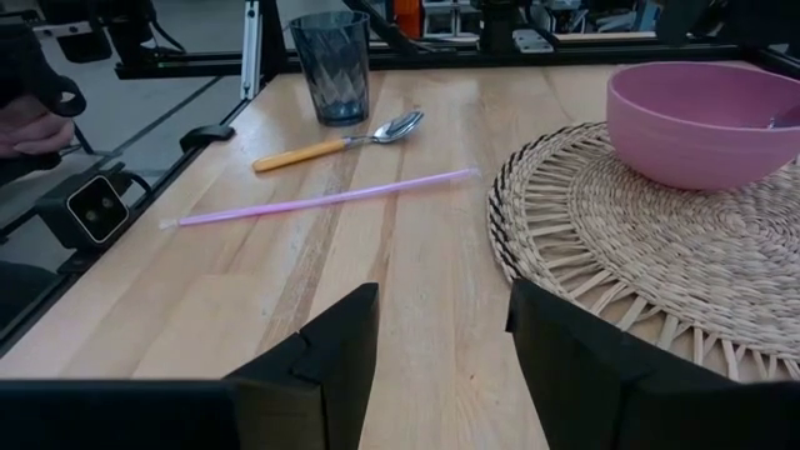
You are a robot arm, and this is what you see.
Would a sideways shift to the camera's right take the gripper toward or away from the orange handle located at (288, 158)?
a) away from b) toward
a
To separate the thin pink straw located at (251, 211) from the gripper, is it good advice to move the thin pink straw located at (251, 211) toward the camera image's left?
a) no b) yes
b
